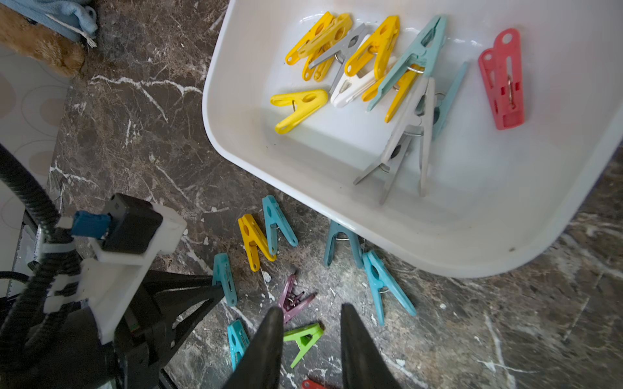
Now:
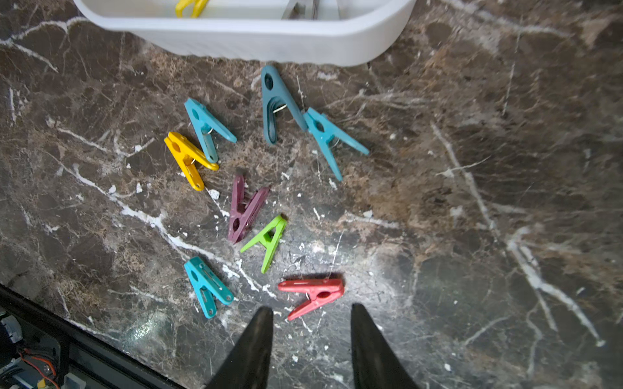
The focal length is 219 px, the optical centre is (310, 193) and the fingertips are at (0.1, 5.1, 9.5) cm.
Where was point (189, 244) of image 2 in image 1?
[235, 307]
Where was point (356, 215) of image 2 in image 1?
[389, 357]
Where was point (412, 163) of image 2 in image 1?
[456, 339]
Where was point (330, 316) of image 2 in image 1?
out of view
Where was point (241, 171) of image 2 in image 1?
[294, 268]
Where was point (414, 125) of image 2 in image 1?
[466, 306]
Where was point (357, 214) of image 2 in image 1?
[390, 357]
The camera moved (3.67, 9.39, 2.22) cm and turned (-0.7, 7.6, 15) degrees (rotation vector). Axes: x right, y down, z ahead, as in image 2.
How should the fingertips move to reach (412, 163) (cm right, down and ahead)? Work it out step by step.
In image 1: (456, 339)
Lens distortion: small, but non-square pixels can throw off triangulation
Depth by eye ≈ 16.2 cm
Right of the camera = (x − centre x) × depth / focal length = (412 − 310) × 16.2 / 219 = 7.5 cm
Down from the camera = (y − centre y) × depth / focal length = (163 − 193) × 16.2 / 219 = -2.2 cm
From the fingertips = (right, down, depth) − fingertips = (7.5, -2.2, 16.2) − (0.1, 5.1, 9.5) = (7.4, -7.3, 6.7) cm
Between the fingers? no
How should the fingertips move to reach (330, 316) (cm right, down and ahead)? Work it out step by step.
In image 1: out of view, so can't triangulate
Depth by eye ≈ 18.8 cm
Right of the camera ≈ 1.7 cm
Down from the camera ≈ 9.9 cm
From the fingertips = (right, down, depth) − fingertips = (1.7, 9.9, 18.8) − (0.1, 5.1, 9.5) = (1.6, 4.8, 9.3) cm
Between the fingers? no
